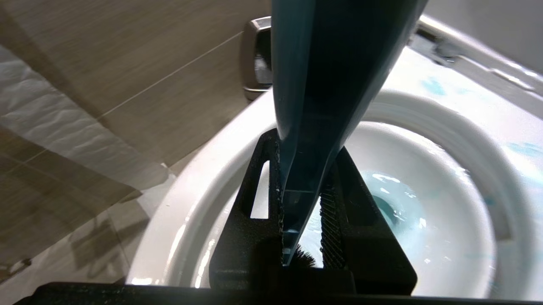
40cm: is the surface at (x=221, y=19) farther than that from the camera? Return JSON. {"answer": true}
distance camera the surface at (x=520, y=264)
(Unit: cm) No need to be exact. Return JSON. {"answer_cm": 26}
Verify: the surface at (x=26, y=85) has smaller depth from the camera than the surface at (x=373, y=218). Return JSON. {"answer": false}
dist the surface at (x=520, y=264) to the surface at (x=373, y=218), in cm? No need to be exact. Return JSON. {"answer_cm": 29}
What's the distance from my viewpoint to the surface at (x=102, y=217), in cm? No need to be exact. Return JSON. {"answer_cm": 78}
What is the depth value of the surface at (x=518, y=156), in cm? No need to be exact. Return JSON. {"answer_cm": 27}
